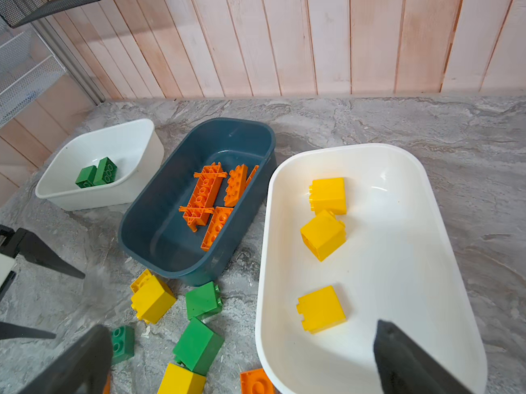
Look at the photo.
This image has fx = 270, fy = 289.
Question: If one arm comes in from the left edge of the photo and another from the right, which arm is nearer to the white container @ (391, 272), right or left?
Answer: right

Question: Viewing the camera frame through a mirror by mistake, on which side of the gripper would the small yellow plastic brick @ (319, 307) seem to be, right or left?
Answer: left

